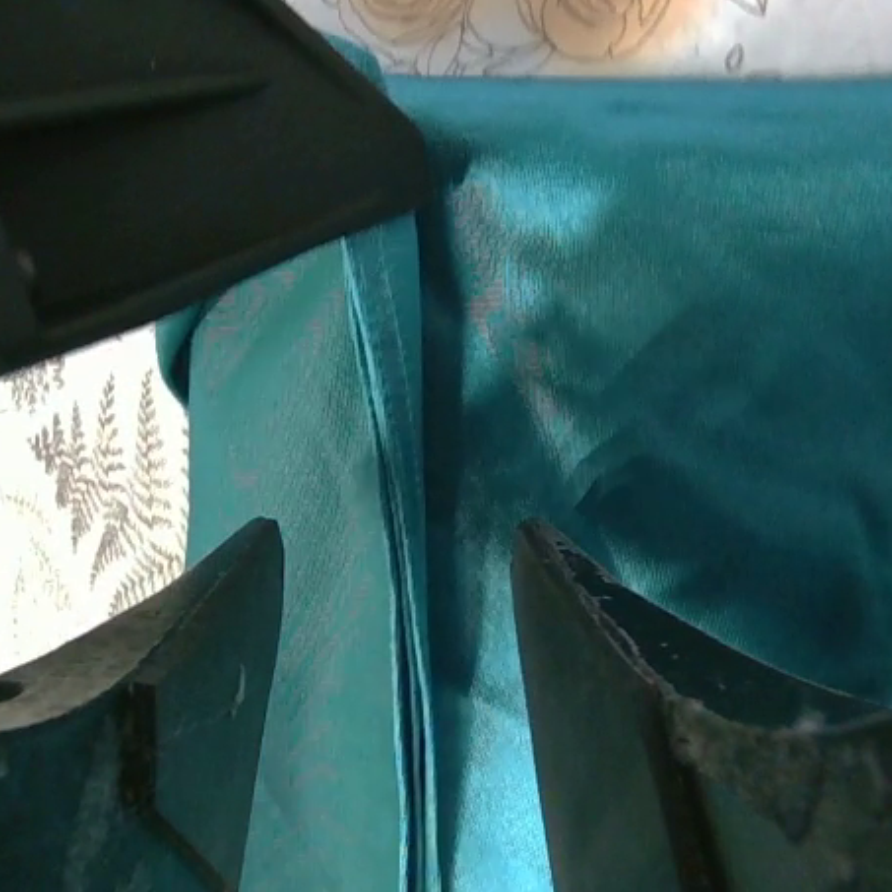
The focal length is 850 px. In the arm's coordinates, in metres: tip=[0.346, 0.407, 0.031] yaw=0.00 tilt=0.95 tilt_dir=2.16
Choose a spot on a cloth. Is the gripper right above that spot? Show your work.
Cloth: at (684, 347)
Spot straight below the gripper: (444, 520)
Gap right in the picture ≈ 0.045 m
Gap up in the picture ≈ 0.033 m
Picture right, in the arm's axes = (cos(yaw), sin(yaw)) = (cos(0.00), sin(0.00)) = (1.000, 0.000)
Picture up, in the arm's axes = (-sin(yaw), cos(yaw)) = (0.000, 1.000)
Move = gap right · picture right + gap up · picture up = 0.045 · (1.000, 0.000) + 0.033 · (0.000, 1.000) = (0.045, 0.033) m
Goal = tip + move = (0.346, 0.407) + (0.045, 0.033) = (0.391, 0.440) m
Distance to move = √(0.045² + 0.033²) = 0.056 m
Lined up (within 0.02 m)? 0.056 ≥ 0.02, so no
